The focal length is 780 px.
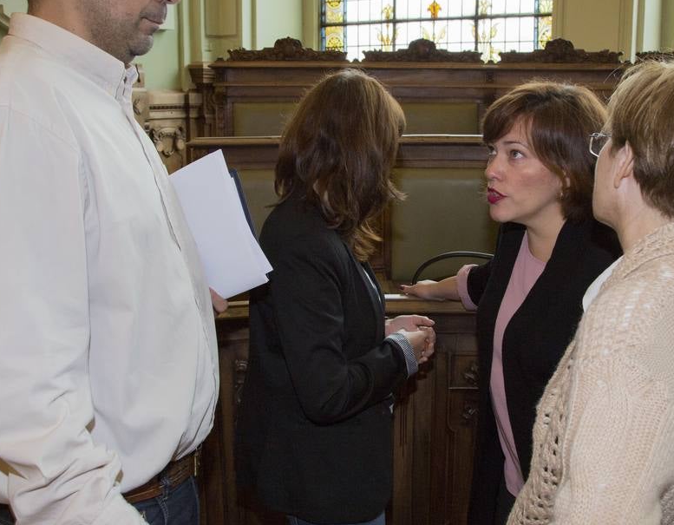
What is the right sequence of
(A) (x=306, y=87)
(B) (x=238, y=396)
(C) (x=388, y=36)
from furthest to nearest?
(C) (x=388, y=36) → (A) (x=306, y=87) → (B) (x=238, y=396)

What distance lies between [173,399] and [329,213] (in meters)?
0.46

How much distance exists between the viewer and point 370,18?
306 inches

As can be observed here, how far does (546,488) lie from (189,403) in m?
0.50

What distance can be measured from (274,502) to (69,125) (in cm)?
80

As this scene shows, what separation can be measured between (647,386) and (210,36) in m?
6.93

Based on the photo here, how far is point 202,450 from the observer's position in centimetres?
195

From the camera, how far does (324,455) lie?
56.2 inches

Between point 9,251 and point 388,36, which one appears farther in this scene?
point 388,36

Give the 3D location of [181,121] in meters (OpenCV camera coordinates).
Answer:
(-1.37, -1.25, 6.94)

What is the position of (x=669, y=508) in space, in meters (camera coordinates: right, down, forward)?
(0.37, 0.28, 0.86)

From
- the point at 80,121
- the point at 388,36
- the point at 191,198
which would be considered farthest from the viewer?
the point at 388,36

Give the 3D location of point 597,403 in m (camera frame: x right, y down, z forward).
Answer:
(0.28, 0.15, 0.82)

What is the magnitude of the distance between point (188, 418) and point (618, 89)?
75 centimetres

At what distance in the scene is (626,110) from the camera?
3.24 ft

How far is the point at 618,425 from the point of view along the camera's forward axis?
0.80 m

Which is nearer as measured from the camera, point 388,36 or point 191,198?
point 191,198

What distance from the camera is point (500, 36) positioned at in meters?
7.19

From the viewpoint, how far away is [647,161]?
0.95 m

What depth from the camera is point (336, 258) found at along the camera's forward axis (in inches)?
54.0

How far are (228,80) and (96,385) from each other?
4643 mm

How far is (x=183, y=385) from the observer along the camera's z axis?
1.11 meters
